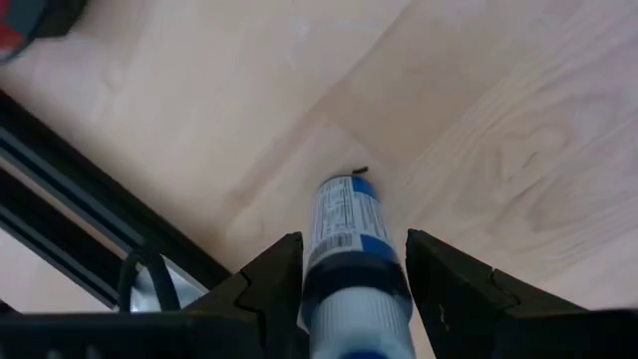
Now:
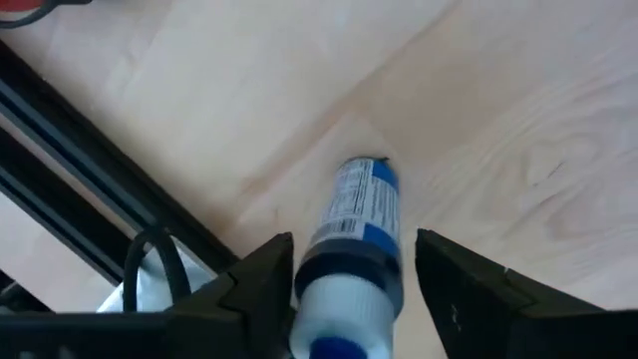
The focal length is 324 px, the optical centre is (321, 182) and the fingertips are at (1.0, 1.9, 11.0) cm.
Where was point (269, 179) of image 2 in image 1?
[251, 192]
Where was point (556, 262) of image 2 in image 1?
[540, 253]
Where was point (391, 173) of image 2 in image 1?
[370, 185]
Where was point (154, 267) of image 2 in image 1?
[145, 286]
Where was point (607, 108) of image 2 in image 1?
[570, 97]
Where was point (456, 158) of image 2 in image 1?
[430, 157]
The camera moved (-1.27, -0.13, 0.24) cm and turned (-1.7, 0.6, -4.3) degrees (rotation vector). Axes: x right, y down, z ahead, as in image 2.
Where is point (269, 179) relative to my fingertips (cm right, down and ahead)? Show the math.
Same point in image 1: (251, 192)
Lens distortion: small
Corrected for the turn = (251, 192) rotated by (1.7, -0.6, 4.3) degrees = (247, 177)
Parallax in x = 247 - 269 = -22 px
Pixels from centre = 247 - 321 = -74 px
Depth = (focal length · move right - pixels from centre · move ahead) / parallax = (324 · (-1.27) - (-74) · 0.24) / (-22) = (-411.48 - (-17.76)) / (-22) = -393.72 / (-22) = 17.9 cm
Right of the camera = (x - centre x) · depth / focal length = (269 - 321) · 17.9 / 324 = -2.9 cm
Down from the camera = (y - centre y) · depth / focal length = (179 - 182) · 17.9 / 324 = -0.2 cm
Offset = (right, down, depth) - fingertips = (-2.9, -0.2, 17.9) - (1.0, 1.9, 11.0) = (-3.9, -2.1, 6.9) cm
Would the fingertips close on that exact spot? no
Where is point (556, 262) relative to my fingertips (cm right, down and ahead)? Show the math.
Same point in image 1: (540, 253)
Lens distortion: small
Corrected for the turn = (540, 253) rotated by (1.7, -0.6, 4.3) degrees = (528, 258)
Parallax in x = 528 - 556 = -28 px
Pixels from centre = 528 - 321 = 207 px
Depth = (focal length · move right - pixels from centre · move ahead) / parallax = (324 · (-1.27) - 207 · 0.24) / (-28) = (-411.48 - 49.68) / (-28) = -461.16 / (-28) = 16.5 cm
Right of the camera = (x - centre x) · depth / focal length = (556 - 321) · 16.5 / 324 = 12.0 cm
Down from the camera = (y - centre y) · depth / focal length = (262 - 182) · 16.5 / 324 = 4.1 cm
Offset = (right, down, depth) - fingertips = (12.0, 4.1, 16.5) - (1.0, 1.9, 11.0) = (11.0, 2.2, 5.5) cm
Would the fingertips close on that exact spot? no
